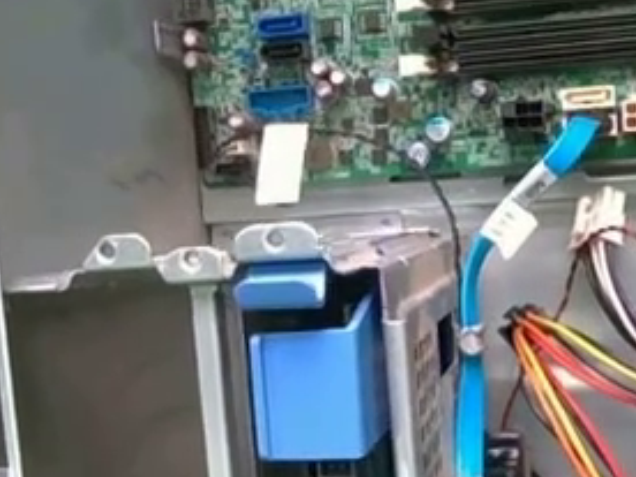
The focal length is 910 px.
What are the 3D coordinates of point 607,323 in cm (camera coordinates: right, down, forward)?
(10.1, 3.0, 30.7)

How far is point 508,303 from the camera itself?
0.319m

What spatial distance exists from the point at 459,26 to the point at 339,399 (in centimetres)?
16.6

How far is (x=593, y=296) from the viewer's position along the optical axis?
0.309 meters

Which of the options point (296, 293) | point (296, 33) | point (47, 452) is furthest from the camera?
point (296, 33)

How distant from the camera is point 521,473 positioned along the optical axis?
0.989 feet

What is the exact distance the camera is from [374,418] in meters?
0.186

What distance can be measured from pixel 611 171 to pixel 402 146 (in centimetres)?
7.3

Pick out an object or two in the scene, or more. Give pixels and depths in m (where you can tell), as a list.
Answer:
- disk (314, 376): 0.182 m
- thin blue cable (471, 376)

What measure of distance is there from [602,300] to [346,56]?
0.397ft

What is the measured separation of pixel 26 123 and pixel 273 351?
10.8cm

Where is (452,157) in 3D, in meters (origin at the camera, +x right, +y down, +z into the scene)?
(0.047, -0.028, 0.312)

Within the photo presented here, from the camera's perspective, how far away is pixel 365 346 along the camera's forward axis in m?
0.185

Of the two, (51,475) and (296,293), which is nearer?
(296,293)

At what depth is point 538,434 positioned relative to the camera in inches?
12.72

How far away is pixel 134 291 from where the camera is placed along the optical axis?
29.6 centimetres

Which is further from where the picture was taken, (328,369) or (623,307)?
(623,307)

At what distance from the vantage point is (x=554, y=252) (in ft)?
1.027
